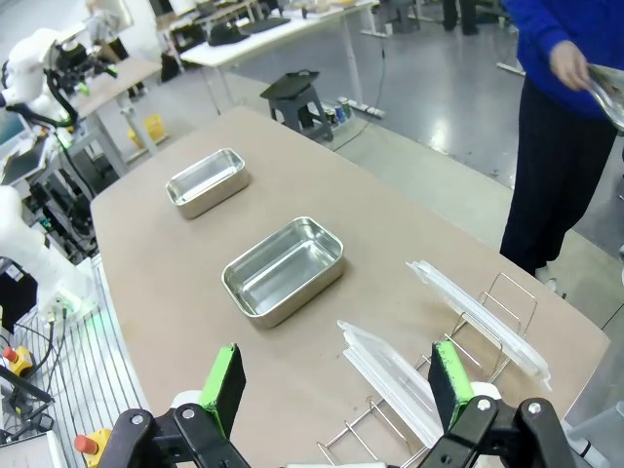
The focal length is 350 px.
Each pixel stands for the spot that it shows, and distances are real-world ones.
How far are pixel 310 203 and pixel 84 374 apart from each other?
2.316 feet

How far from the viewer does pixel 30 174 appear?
68.12 inches

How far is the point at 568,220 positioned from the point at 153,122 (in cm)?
338.6

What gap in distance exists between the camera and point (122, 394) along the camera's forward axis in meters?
0.668

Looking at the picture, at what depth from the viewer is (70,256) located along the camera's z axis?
2.192 metres

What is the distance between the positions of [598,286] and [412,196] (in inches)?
43.98

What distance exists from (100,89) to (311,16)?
5.116 feet

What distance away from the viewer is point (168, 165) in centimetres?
95.9

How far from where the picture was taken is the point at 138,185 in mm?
936

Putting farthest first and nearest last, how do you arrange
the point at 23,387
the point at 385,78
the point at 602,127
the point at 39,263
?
the point at 385,78, the point at 39,263, the point at 602,127, the point at 23,387

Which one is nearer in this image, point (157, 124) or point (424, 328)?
point (424, 328)

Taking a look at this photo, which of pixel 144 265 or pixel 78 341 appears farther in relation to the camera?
pixel 78 341

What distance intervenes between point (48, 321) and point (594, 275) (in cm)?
211.0

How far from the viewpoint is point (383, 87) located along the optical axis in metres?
2.838

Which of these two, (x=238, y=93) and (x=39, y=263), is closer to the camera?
(x=39, y=263)

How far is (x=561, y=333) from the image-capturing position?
0.413m

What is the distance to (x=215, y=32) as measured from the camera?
163.7 centimetres

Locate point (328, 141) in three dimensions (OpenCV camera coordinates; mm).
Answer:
(117, -725, 2489)

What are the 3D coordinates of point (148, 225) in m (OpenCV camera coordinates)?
(-0.395, -0.040, 0.796)

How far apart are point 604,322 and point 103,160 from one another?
3.466 metres

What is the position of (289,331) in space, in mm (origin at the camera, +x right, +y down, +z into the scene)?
(-35, 138, 533)

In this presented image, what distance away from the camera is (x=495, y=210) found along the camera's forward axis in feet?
5.610

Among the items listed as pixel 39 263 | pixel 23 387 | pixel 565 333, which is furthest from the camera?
pixel 39 263
